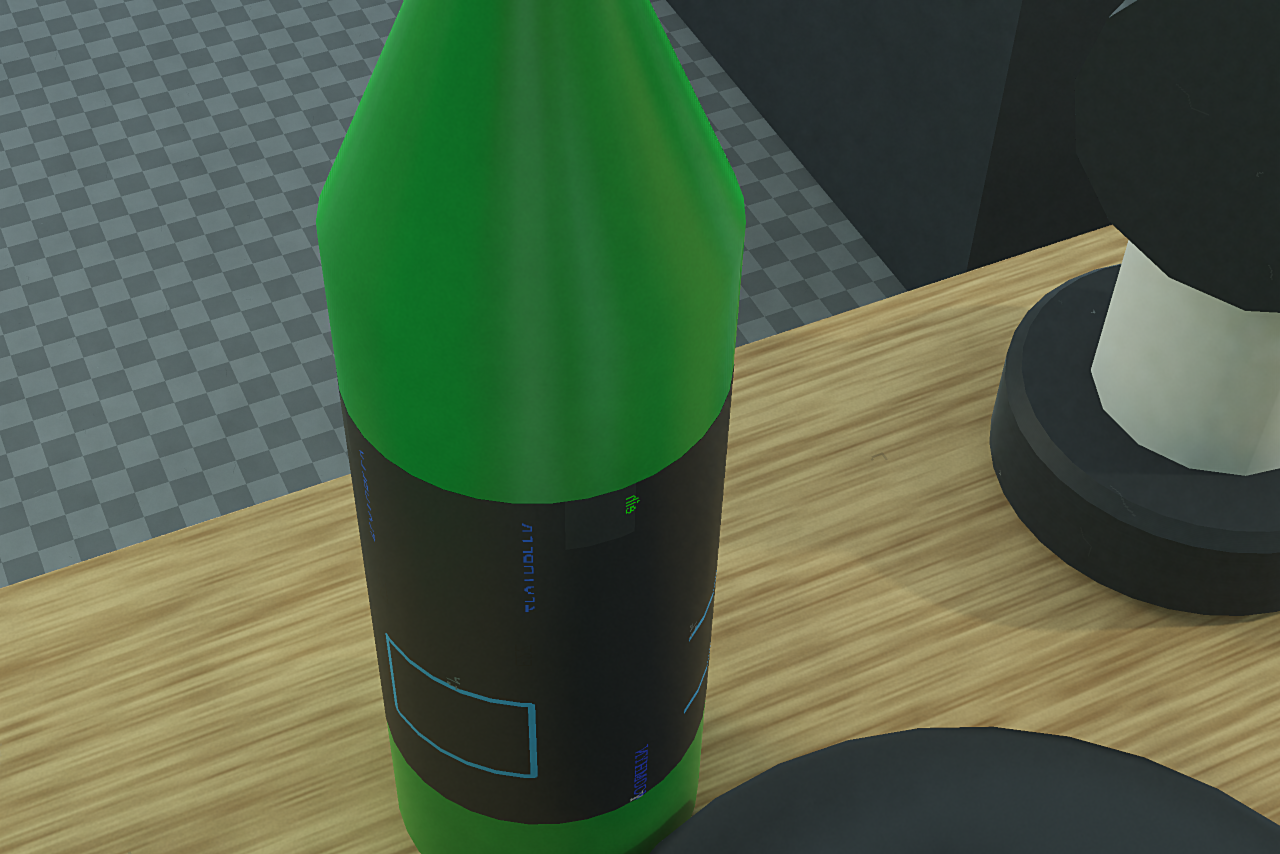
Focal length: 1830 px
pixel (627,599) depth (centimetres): 35.3
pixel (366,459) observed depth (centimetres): 33.9
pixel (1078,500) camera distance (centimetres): 48.8
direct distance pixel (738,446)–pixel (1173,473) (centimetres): 12.4
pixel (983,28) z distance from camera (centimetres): 128.6
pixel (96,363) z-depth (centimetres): 144.1
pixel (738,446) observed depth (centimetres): 53.8
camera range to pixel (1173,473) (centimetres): 48.7
